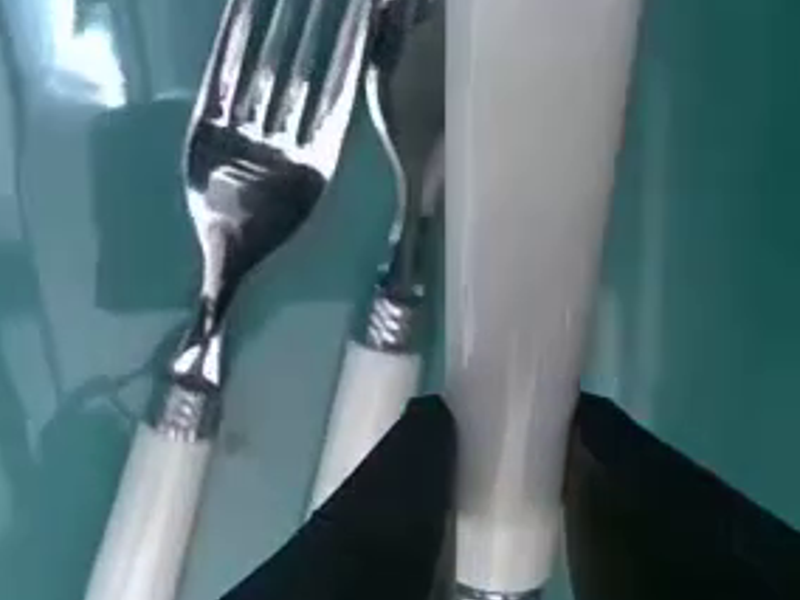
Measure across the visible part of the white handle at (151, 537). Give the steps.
Real size: about 1.4 cm
Edges: (108, 526), (187, 547)
Apparent size = sqrt((187 - 108)^2 + (547 - 526)^2) = 82 px
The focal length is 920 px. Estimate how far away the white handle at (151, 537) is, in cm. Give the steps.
Depth = focal length * real size / apparent size = 920 * 1.4 / 82 = 15.7 cm
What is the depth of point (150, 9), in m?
0.143
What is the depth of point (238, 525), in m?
0.165
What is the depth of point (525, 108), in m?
0.085
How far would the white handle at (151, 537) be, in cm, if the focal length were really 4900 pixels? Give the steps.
Depth = focal length * real size / apparent size = 4900 * 1.4 / 82 = 83.7 cm
